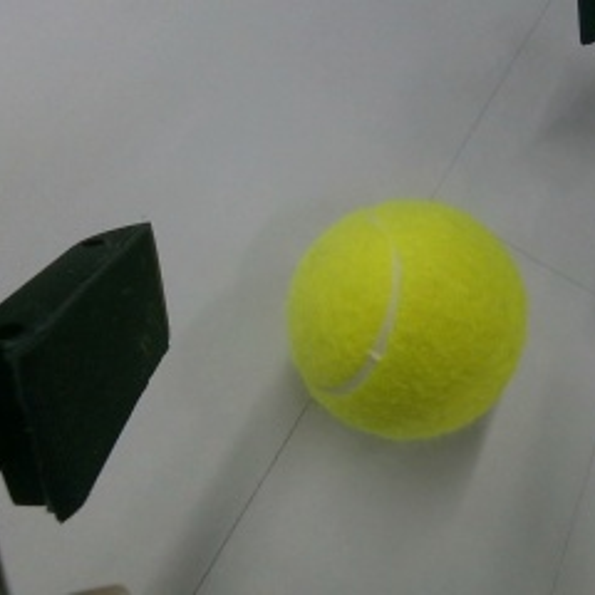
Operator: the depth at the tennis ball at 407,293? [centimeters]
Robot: 12.3 cm.
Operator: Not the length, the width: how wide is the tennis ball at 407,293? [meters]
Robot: 0.060 m.
